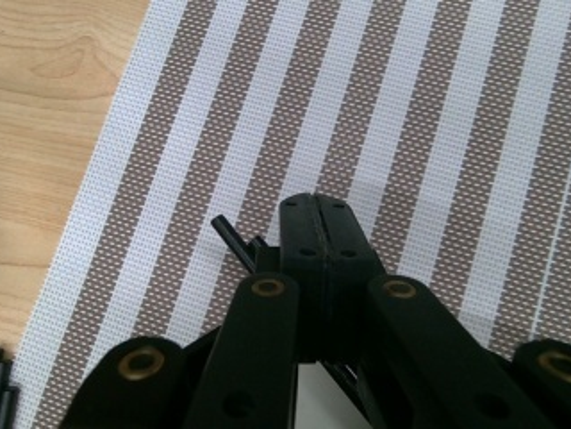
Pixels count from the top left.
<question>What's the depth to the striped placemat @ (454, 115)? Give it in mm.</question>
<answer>Approximately 135 millimetres.</answer>
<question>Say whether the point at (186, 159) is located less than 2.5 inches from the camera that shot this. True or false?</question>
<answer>False</answer>
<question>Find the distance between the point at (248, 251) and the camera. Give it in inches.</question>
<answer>About 5 inches.</answer>
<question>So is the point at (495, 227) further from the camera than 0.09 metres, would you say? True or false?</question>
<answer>True</answer>
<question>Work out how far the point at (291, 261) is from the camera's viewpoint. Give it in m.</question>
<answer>That's 0.08 metres.</answer>
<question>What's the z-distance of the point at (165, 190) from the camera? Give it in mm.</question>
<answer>Maybe 138 millimetres.</answer>
